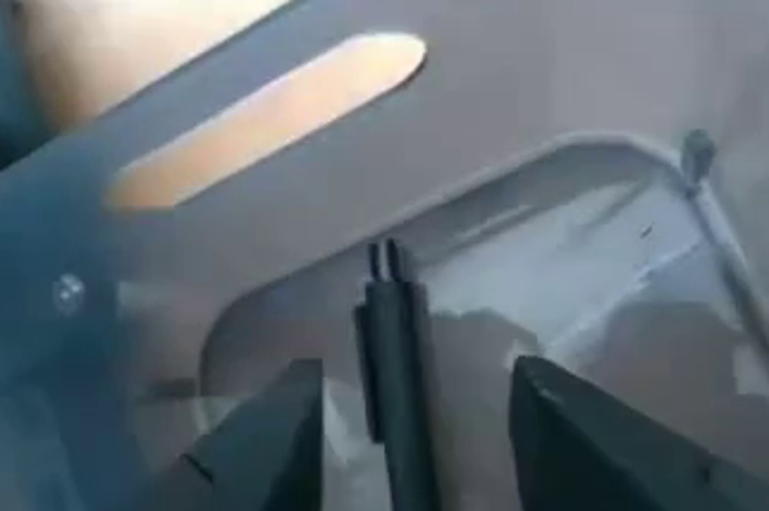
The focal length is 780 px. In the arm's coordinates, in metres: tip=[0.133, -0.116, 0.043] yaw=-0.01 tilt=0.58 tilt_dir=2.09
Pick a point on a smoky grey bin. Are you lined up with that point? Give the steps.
Smoky grey bin: pixel (710, 278)
Going straight down, the gripper lands at: (472, 386)
Error right in the picture ≈ 0.048 m
Error up in the picture ≈ 0.021 m
Picture right, in the arm's axes = (cos(yaw), sin(yaw)) = (cos(-0.01), sin(-0.01)) = (1.000, -0.010)
Picture up, in the arm's axes = (-sin(yaw), cos(yaw)) = (0.010, 1.000)
Move = error right × picture right + error up × picture up = 0.048 × (1.000, -0.010) + 0.021 × (0.010, 1.000) = (0.048, 0.021) m
New position = tip + move = (0.133, -0.116) + (0.048, 0.021) = (0.181, -0.095) m
Distance to move = √(0.048² + 0.021²) = 0.052 m
Lined up (within 0.02 m)? 0.052 ≥ 0.02, so no
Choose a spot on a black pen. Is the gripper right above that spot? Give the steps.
Black pen: pixel (397, 397)
Going straight down, the gripper lands at: (472, 386)
Error right in the picture ≈ -0.013 m
Error up in the picture ≈ -0.002 m
Picture right, in the arm's axes = (cos(yaw), sin(yaw)) = (cos(-0.01), sin(-0.01)) = (1.000, -0.010)
Picture up, in the arm's axes = (-sin(yaw), cos(yaw)) = (0.010, 1.000)
Move = error right × picture right + error up × picture up = -0.013 × (1.000, -0.010) + (-0.002) × (0.010, 1.000) = (-0.013, -0.002) m
New position = tip + move = (0.133, -0.116) + (-0.013, -0.002) = (0.120, -0.118) m
Distance to move = √((-0.013)² + (-0.002)²) = 0.013 m
Lined up (within 0.02 m)? 0.013 < 0.02, so yes
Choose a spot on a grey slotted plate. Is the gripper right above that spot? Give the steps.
Grey slotted plate: pixel (283, 111)
Going straight down, the gripper lands at: (472, 386)
Error right in the picture ≈ -0.043 m
Error up in the picture ≈ 0.065 m
Picture right, in the arm's axes = (cos(yaw), sin(yaw)) = (cos(-0.01), sin(-0.01)) = (1.000, -0.010)
Picture up, in the arm's axes = (-sin(yaw), cos(yaw)) = (0.010, 1.000)
Move = error right × picture right + error up × picture up = -0.043 × (1.000, -0.010) + 0.065 × (0.010, 1.000) = (-0.042, 0.065) m
New position = tip + move = (0.133, -0.116) + (-0.042, 0.065) = (0.091, -0.051) m
Distance to move = √((-0.042)² + 0.065²) = 0.077 m
Lined up (within 0.02 m)? 0.077 ≥ 0.02, so no
